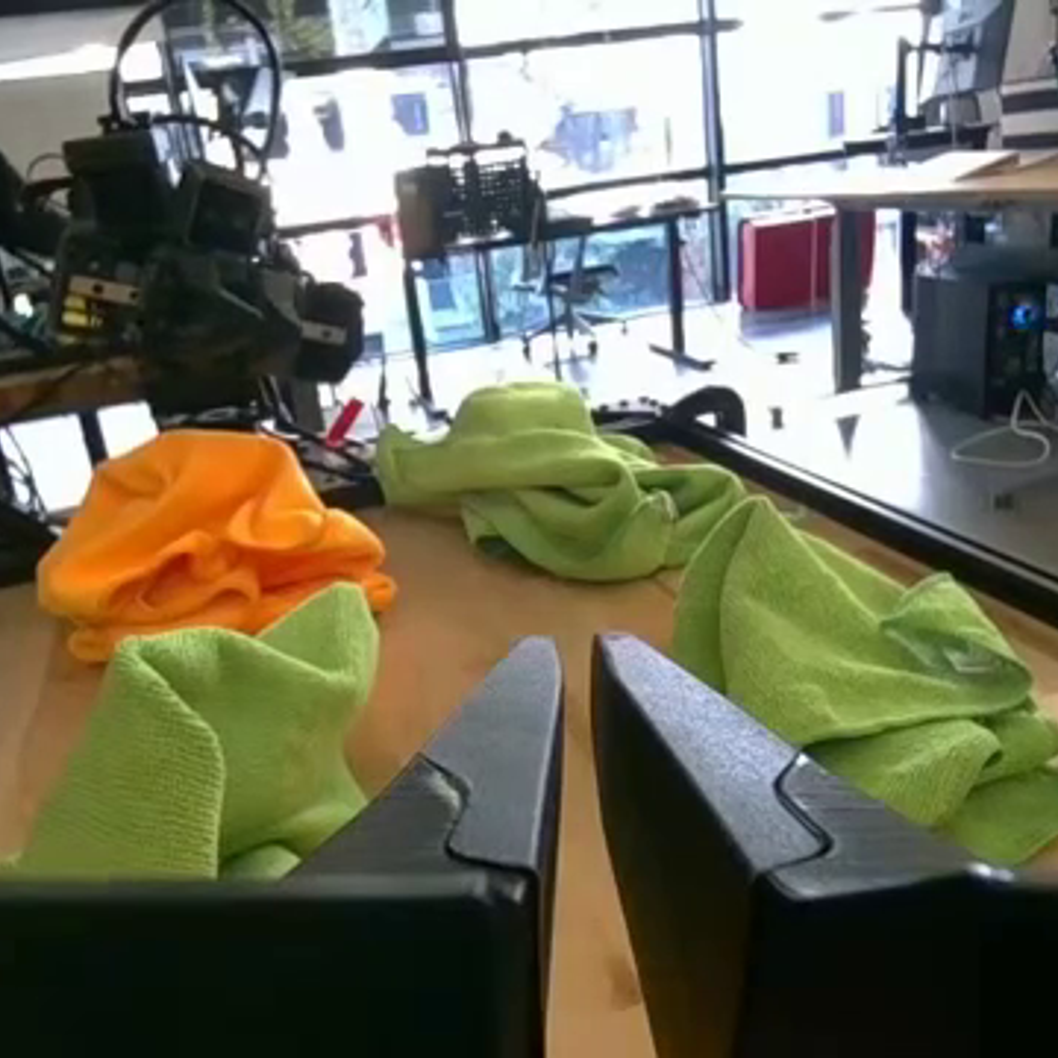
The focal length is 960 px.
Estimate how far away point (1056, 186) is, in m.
2.33
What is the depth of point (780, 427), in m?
3.63
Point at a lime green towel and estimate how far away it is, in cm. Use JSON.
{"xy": [204, 792], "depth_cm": 24.3}
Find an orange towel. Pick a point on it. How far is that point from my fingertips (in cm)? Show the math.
Where the fingertips would meet: pixel (595, 687), depth ≈ 10.9 cm
Orange towel: pixel (204, 542), depth ≈ 54.1 cm
Forward = object depth - fingertip depth = 54.1 - 10.9 = 43.2 cm
Right of the fingertips ≈ -18.0 cm
Down from the fingertips ≈ -0.8 cm
Straight-line distance = sqrt(forward^2 + right^2 + down^2) = sqrt(43.2^2 + (-18.0)^2 + (-0.8)^2) = 46.8 cm
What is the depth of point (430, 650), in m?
0.52
